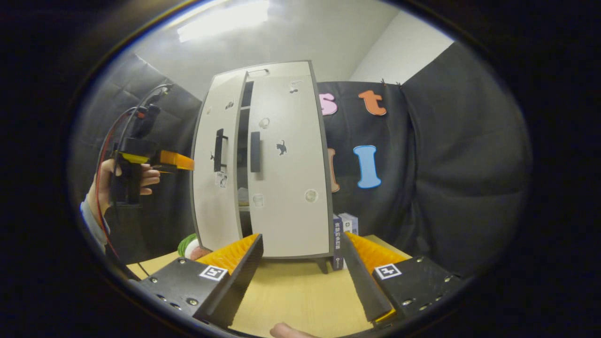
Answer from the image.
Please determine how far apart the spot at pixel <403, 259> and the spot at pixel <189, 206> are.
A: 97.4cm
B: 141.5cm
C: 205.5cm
B: 141.5cm
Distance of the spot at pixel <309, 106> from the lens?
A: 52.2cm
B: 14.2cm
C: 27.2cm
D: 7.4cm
A: 52.2cm
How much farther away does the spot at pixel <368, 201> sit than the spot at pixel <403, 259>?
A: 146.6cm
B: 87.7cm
B: 87.7cm
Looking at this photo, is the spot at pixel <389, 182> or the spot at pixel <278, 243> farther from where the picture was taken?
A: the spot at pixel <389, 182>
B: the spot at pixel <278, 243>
A: the spot at pixel <389, 182>
